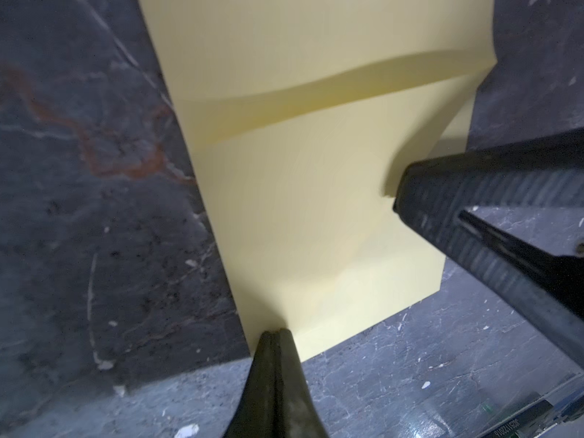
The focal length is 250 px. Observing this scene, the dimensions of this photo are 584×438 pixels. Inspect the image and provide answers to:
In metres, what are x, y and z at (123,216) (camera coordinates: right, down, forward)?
(-0.042, -0.001, 0.058)

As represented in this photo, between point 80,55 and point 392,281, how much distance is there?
12.2 centimetres

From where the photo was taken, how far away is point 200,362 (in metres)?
0.088

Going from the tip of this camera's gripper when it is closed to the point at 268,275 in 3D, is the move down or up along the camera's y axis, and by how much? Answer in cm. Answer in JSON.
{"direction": "up", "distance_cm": 2.9}

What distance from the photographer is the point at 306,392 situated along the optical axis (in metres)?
0.068

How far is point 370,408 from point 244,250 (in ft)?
0.482

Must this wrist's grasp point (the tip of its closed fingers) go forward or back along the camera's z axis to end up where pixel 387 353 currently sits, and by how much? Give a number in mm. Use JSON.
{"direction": "forward", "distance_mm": 44}

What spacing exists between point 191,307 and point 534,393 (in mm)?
450

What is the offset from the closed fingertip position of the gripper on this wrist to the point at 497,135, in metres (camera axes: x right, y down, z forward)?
(0.090, -0.078, 0.007)

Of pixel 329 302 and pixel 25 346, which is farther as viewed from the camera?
pixel 329 302

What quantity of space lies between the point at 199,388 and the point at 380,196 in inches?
3.70

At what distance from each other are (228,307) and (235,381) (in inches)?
1.46

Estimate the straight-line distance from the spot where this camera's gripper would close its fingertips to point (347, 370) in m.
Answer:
0.056

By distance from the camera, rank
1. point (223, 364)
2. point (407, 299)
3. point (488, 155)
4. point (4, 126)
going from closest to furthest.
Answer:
point (4, 126) < point (488, 155) < point (223, 364) < point (407, 299)

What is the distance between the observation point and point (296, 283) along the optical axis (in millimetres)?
87

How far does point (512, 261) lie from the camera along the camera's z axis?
0.227 ft

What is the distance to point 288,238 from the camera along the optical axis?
7.8 centimetres

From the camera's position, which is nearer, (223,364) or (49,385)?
(49,385)

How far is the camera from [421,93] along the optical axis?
0.246ft

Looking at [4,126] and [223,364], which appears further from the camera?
[223,364]

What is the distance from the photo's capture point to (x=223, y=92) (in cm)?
5.5

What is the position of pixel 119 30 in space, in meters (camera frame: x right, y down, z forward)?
(-0.034, -0.034, 0.044)

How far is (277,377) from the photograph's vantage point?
2.86 inches

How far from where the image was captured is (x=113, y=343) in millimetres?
71

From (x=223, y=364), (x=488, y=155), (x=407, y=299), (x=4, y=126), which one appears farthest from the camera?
(x=407, y=299)

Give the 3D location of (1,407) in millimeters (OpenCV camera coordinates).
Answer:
(-81, 49, 65)
